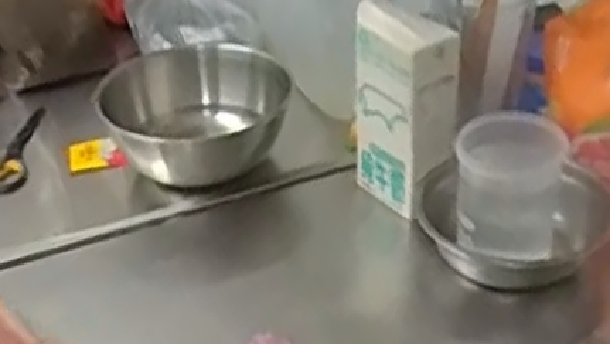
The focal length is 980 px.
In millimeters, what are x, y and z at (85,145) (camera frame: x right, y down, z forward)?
(-268, -33, 1186)

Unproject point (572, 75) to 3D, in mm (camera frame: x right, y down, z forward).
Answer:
(269, -96, 1022)

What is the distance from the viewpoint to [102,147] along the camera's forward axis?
46.57 inches

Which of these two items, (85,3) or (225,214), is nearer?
(225,214)

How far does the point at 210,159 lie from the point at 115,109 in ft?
0.538

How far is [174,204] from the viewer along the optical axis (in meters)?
1.087

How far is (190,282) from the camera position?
106.4 cm

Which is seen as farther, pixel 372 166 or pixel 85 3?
pixel 85 3

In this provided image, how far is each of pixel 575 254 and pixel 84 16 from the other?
0.720 metres

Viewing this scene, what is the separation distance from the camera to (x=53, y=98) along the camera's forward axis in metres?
1.326

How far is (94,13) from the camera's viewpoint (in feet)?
4.343

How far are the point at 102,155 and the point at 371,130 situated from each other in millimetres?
346

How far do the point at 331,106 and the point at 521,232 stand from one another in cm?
39.8

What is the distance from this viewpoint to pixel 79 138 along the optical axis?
1198 mm

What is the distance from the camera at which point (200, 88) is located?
1151 millimetres

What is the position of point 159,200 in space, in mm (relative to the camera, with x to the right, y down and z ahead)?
(-167, 32, 1110)

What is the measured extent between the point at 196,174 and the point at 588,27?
1.411ft

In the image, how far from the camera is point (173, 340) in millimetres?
947

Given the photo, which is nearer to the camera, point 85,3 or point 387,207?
point 387,207

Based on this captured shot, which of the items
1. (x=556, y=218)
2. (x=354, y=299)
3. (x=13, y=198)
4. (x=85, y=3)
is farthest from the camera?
(x=85, y=3)

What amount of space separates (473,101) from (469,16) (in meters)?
0.088

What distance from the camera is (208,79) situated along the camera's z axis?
3.721 ft

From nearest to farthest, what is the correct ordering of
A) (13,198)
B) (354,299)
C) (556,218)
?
(556,218), (354,299), (13,198)
